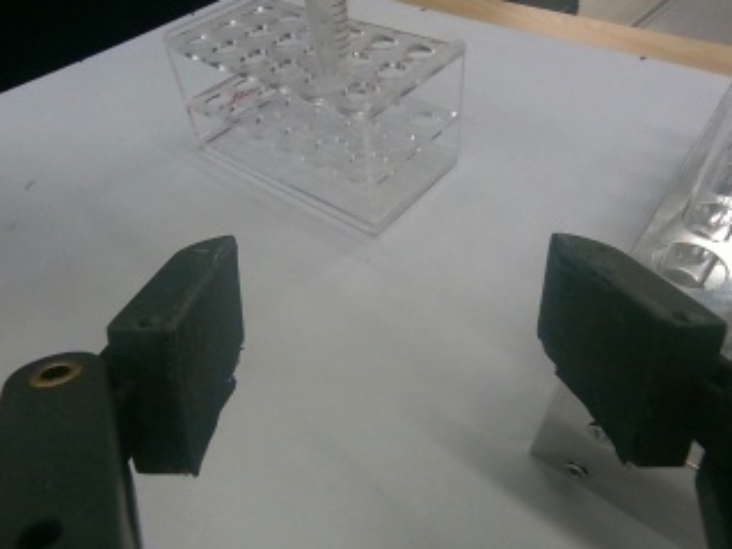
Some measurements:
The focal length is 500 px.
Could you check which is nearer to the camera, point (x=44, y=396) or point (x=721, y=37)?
Should be point (x=44, y=396).
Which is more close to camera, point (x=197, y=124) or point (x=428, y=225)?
Point (x=428, y=225) is nearer.
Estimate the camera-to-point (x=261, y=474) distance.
I'd estimate 18.3 cm.
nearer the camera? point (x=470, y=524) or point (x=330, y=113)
The nearer one is point (x=470, y=524).
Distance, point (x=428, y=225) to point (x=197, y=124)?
That's roughly 19.2 cm.
